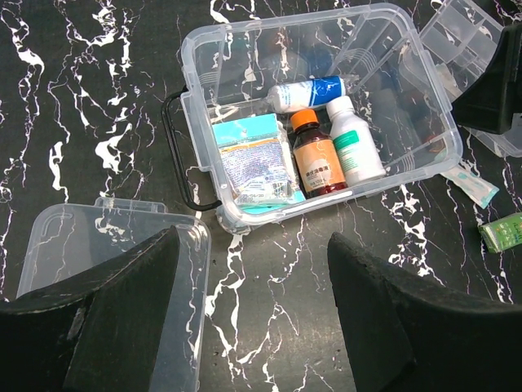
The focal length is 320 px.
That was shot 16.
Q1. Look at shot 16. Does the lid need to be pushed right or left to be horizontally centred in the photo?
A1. left

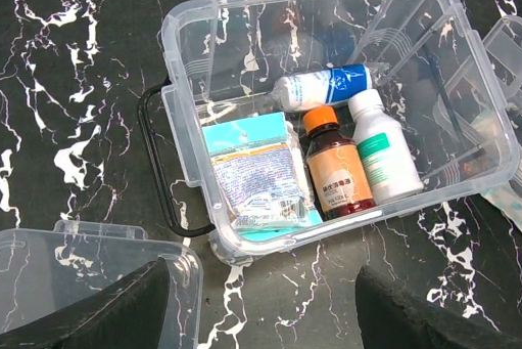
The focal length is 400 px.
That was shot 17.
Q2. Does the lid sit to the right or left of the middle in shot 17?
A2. left

